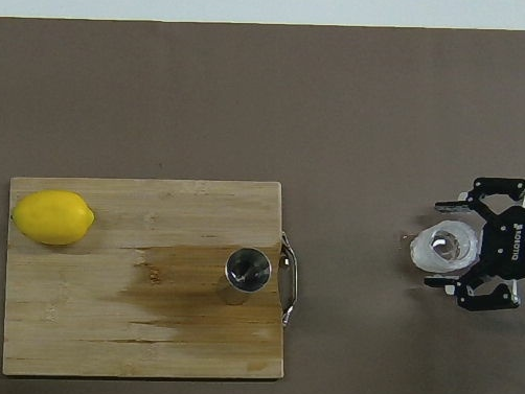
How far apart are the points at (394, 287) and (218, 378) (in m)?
0.249
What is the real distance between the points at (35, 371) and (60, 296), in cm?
9.5
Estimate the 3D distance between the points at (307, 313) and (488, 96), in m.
0.373
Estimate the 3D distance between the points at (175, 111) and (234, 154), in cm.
9.6
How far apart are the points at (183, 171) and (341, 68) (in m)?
0.250
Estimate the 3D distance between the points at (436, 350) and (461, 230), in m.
0.149
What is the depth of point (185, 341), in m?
0.860
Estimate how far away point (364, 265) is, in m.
0.890
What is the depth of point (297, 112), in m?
0.923
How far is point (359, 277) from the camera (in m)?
0.889
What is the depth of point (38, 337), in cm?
85.9
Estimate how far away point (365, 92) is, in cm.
92.6
